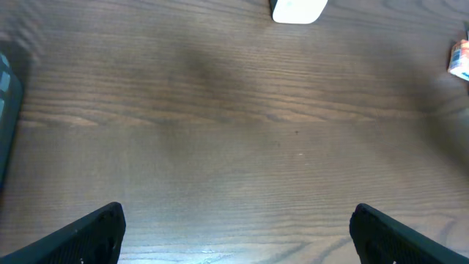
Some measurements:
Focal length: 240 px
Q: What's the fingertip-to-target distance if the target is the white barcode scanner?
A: 0.416 m
